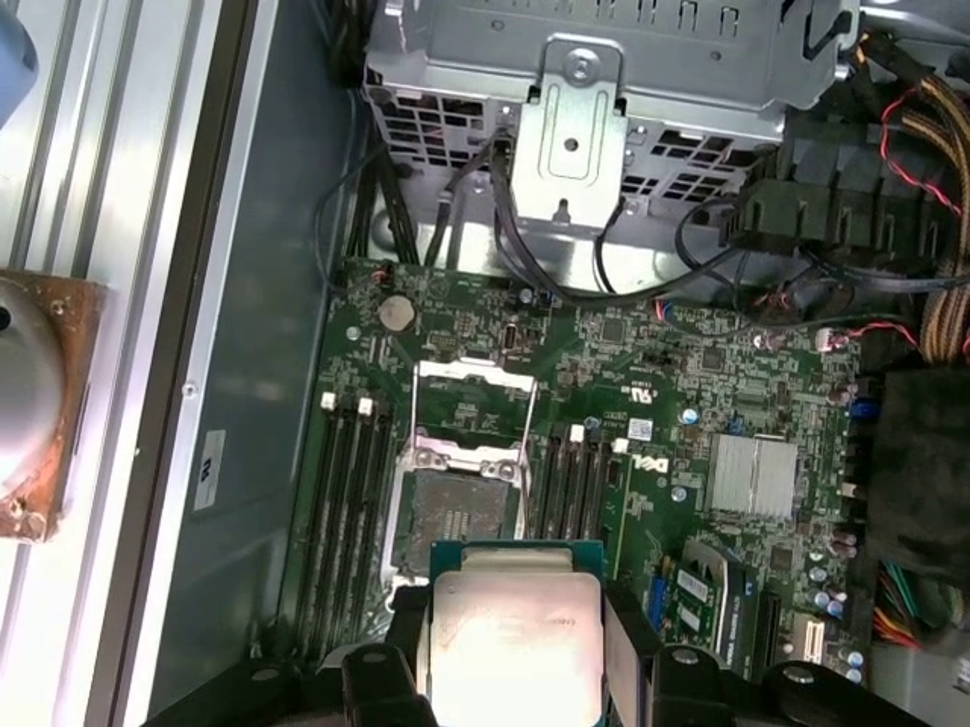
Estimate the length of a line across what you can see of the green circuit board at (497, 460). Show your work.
Real size ≈ 30.0 cm
Opposite edges: (304, 457), (839, 468)
Apparent size = √((839 − 304)² + (468 − 457)²) = 535 px
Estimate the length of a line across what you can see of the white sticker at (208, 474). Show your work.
Real size ≈ 3.0 cm
Opposite edges: (203, 508), (216, 430)
Apparent size = √((216 − 203)² + (508 − 430)²) = 79 px
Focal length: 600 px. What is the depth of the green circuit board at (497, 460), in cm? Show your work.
Distance = focal length × real size / apparent size = 600 × 30.0 / 535 = 33.6 cm
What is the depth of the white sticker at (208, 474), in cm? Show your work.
Distance = focal length × real size / apparent size = 600 × 3.0 / 79 = 22.8 cm
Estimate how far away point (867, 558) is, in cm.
31.5
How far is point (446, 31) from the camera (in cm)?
27.2
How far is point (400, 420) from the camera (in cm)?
33.8
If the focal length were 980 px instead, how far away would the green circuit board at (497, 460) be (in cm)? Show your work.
Distance = focal length × real size / apparent size = 980 × 30.0 / 535 = 55.0 cm
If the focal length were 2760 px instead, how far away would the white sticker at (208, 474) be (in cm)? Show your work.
Distance = focal length × real size / apparent size = 2760 × 3.0 / 79 = 104.8 cm
